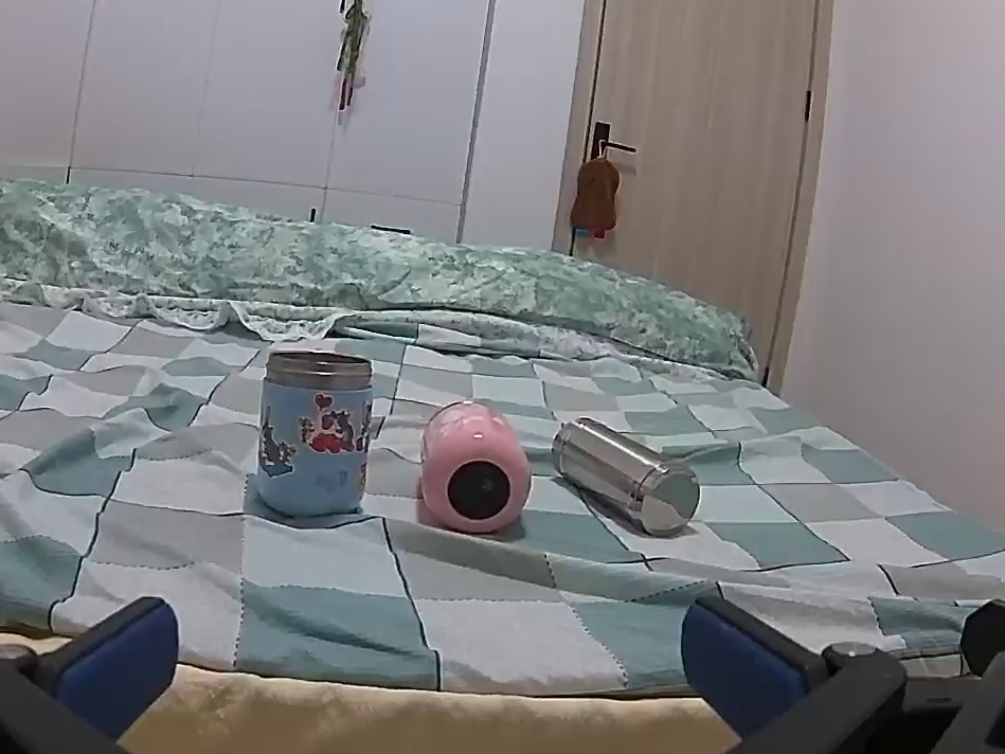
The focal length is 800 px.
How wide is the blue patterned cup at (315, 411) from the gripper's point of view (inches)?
3.1
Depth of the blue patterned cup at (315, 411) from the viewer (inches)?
21.6
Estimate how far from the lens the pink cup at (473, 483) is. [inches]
22.7
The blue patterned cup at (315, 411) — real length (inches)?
4.6
